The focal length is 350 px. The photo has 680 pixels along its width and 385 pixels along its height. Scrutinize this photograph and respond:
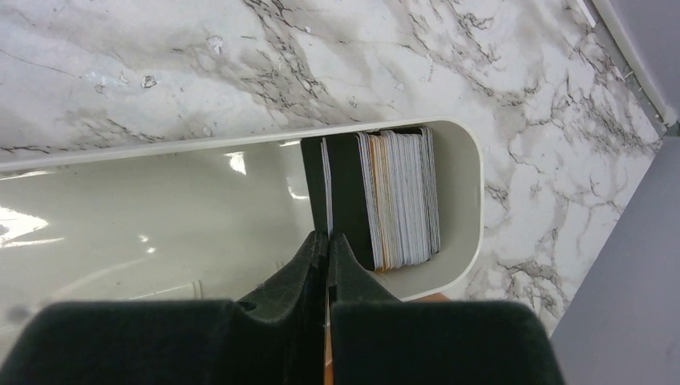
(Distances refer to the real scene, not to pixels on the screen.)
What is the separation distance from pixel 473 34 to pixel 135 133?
259mm

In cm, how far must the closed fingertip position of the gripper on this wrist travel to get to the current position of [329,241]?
1.9

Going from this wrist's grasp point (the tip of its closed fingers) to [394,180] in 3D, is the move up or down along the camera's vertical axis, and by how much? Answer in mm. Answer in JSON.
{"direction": "up", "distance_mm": 28}

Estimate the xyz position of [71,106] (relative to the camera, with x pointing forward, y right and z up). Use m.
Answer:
(0.188, -0.147, 0.048)

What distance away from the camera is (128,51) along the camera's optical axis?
0.193 meters

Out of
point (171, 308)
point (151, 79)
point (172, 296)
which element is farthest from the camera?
point (172, 296)

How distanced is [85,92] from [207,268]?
0.123m

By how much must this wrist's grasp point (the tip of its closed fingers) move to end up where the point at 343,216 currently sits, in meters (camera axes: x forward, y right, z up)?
(0.078, 0.006, 0.005)

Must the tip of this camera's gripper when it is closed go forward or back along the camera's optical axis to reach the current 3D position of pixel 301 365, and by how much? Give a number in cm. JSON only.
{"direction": "back", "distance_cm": 8.6}

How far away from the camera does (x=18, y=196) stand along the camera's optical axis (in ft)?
0.607

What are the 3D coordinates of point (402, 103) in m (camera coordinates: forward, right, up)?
(0.266, 0.046, 0.069)

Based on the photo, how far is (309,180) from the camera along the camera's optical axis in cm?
24.3

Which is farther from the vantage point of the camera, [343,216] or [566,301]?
[566,301]

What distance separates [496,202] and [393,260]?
15.0 centimetres

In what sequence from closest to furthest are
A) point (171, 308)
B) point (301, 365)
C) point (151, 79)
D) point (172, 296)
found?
point (171, 308)
point (301, 365)
point (151, 79)
point (172, 296)

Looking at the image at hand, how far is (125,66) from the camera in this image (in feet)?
0.637

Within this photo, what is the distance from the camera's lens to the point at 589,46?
0.336 m

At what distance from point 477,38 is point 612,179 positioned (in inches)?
9.57

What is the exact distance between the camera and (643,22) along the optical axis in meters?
0.336

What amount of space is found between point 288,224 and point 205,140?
0.255ft

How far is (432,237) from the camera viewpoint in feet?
0.780

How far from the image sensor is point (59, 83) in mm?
184

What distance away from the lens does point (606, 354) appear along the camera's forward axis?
0.370m

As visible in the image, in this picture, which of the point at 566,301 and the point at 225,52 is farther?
the point at 566,301

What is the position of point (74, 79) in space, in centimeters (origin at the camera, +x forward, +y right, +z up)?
(18.6, -14.5, 6.3)

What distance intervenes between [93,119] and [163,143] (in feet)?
0.123

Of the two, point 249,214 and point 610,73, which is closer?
point 249,214
